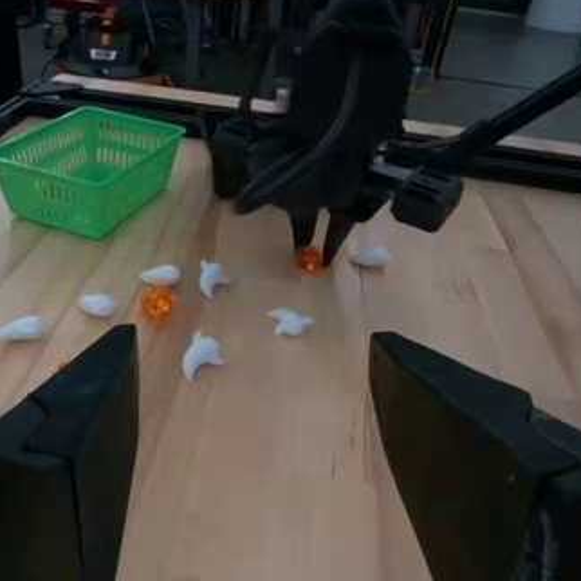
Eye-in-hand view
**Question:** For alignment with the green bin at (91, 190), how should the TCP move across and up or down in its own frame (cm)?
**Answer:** 11.8 centimetres left and 4.5 centimetres down

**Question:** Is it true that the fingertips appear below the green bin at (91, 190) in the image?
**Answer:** yes

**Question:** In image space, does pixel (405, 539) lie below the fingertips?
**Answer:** yes

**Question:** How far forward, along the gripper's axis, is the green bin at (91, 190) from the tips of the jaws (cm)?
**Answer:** about 33.6 centimetres

